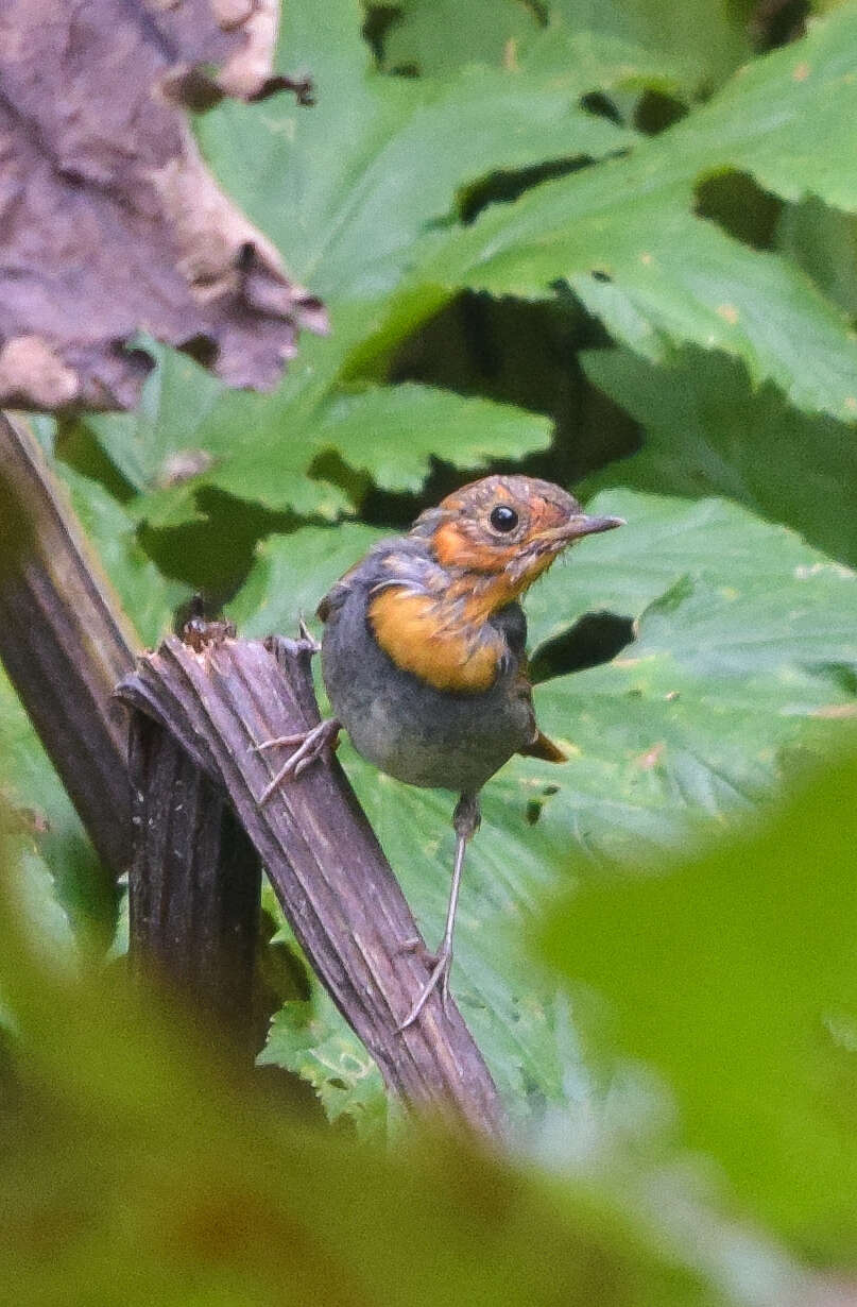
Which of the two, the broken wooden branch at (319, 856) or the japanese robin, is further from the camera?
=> the japanese robin
